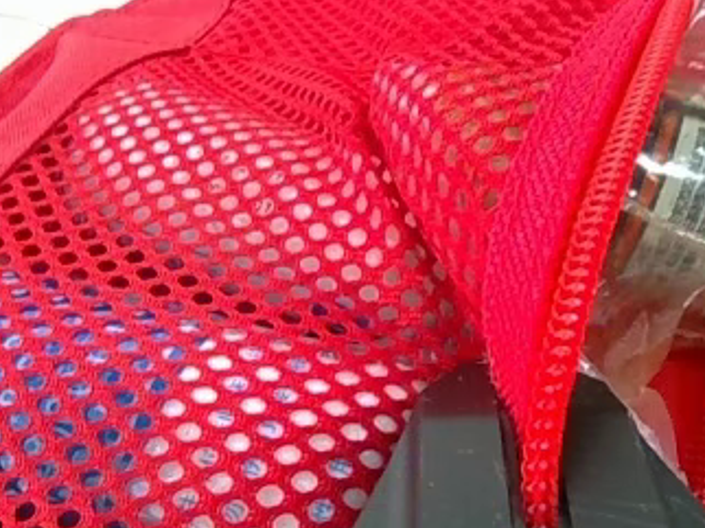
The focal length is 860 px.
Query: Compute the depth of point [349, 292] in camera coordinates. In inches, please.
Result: Looks like 4.4 in.
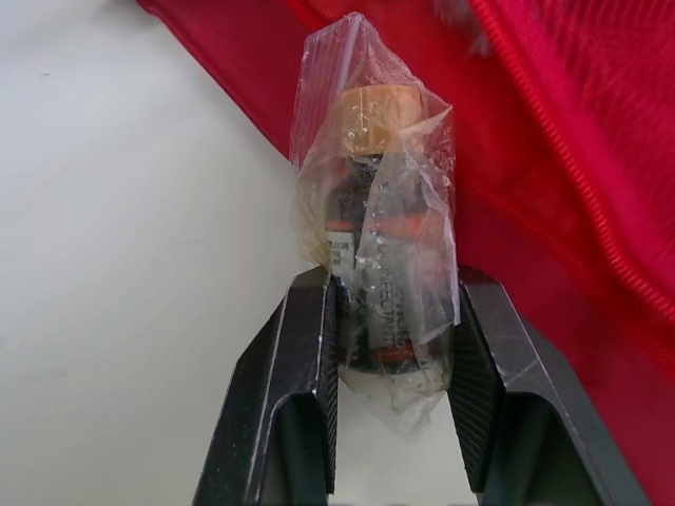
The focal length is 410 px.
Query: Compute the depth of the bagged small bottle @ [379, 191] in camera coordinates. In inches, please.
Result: Looks like 3.0 in.
